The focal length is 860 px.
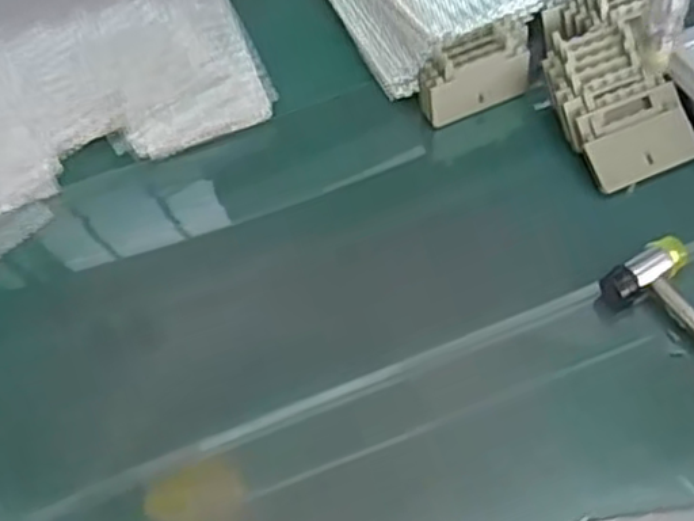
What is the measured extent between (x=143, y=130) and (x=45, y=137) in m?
0.07

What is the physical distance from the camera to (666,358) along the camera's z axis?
0.56 m

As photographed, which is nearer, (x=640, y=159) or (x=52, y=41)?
(x=640, y=159)

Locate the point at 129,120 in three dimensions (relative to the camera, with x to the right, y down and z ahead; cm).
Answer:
(-16.5, -10.7, 67.4)

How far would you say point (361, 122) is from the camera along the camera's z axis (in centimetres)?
72.6

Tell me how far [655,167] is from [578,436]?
8.62 inches

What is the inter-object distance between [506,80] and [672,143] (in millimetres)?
136

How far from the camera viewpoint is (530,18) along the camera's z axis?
2.226 ft

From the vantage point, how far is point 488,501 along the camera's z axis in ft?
1.71

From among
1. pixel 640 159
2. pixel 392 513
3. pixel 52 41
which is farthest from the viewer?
pixel 52 41

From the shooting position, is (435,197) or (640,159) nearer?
(640,159)

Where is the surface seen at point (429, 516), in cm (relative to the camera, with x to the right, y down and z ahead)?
(5.2, 16.0, 52.8)

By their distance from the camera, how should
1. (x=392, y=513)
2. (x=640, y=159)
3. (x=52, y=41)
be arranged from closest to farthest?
(x=392, y=513) → (x=640, y=159) → (x=52, y=41)

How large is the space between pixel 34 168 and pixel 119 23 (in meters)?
0.13

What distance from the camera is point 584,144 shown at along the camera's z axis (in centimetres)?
63.0

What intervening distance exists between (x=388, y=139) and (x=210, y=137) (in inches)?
5.76

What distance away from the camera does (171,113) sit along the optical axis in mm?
680

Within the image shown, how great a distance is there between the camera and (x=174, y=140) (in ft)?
2.24

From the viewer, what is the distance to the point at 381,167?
28.83 inches

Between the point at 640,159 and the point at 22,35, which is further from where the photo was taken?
the point at 22,35

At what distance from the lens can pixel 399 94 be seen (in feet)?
2.27

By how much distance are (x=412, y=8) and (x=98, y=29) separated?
0.25 metres

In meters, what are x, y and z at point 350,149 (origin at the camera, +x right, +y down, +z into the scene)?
(0.004, -0.093, 0.733)
